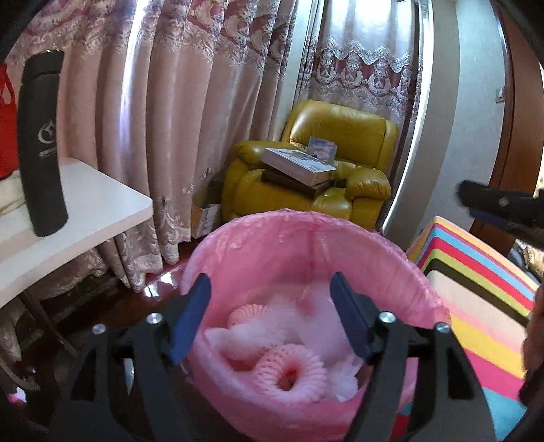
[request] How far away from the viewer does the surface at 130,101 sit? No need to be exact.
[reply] About 50 cm.
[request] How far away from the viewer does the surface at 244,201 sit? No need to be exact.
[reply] About 107 cm.
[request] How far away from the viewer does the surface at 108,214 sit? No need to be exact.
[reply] About 23 cm.
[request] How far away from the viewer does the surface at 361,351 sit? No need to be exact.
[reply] About 7 cm.
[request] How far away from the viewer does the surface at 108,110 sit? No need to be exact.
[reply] About 44 cm.
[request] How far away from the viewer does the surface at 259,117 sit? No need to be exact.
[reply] About 135 cm.
